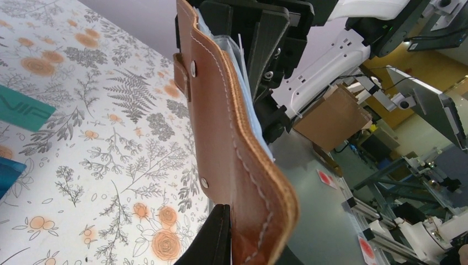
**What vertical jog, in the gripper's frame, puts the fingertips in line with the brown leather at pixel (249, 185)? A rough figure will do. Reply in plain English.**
Moving 0.03 meters up aligns it.

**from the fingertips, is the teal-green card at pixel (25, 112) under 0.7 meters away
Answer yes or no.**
yes

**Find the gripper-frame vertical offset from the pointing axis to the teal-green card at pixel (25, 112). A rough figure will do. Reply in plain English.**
It's 0.03 meters down.

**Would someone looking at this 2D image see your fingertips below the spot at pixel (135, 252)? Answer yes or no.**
No.

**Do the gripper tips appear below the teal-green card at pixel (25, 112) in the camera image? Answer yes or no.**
Yes.

